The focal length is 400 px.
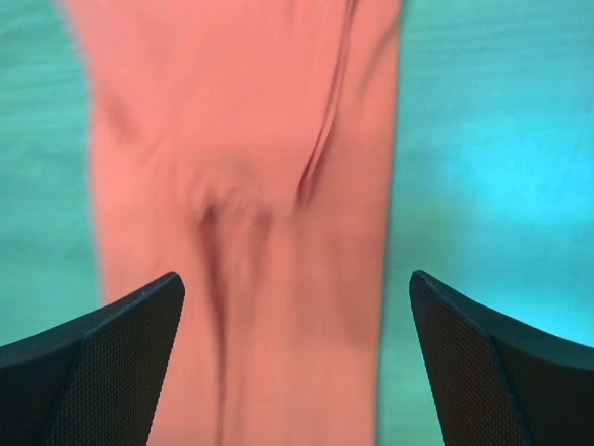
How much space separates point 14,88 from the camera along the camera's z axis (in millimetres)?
323

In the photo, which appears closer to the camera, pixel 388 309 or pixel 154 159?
pixel 388 309

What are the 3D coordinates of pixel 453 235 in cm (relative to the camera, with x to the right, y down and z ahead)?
(9.4, 0.8, 23.6)

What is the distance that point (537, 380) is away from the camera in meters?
0.064

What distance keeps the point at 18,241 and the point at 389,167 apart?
31.0cm

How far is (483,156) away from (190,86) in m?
0.196

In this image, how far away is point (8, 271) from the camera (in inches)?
13.66

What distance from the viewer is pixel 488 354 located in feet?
0.269

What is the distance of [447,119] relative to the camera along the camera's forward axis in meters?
0.231

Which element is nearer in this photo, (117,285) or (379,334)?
(379,334)

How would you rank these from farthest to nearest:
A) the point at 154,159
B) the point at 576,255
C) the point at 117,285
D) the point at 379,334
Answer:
1. the point at 117,285
2. the point at 154,159
3. the point at 379,334
4. the point at 576,255

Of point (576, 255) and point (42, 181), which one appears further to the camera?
point (42, 181)

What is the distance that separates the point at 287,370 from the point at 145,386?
0.176 metres

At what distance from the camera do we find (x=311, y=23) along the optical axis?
0.248 m

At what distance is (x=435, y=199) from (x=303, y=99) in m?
0.103

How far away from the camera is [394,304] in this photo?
0.251 m

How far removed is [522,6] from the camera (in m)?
0.213

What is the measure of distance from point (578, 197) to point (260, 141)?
0.627 ft

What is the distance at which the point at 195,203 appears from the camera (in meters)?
0.285

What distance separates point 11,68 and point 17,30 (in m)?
0.030

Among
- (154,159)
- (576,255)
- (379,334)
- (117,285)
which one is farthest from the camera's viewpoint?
(117,285)

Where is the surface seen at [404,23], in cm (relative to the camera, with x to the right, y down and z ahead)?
(6.3, -11.6, 23.2)

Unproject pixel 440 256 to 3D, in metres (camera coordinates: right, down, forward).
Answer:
(0.088, 0.020, 0.240)
